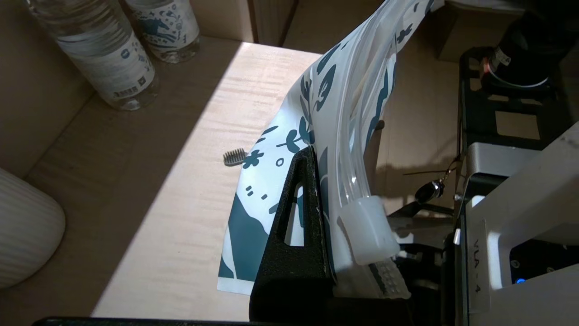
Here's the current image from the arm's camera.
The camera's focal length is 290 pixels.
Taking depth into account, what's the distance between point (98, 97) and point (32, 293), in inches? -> 9.1 inches
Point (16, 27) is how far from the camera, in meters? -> 0.280 meters
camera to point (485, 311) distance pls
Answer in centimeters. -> 30.9 centimeters
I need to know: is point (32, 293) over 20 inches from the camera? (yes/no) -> no
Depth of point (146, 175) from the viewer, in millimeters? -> 312 millimeters
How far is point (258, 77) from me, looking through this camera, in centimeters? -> 38.1 centimeters
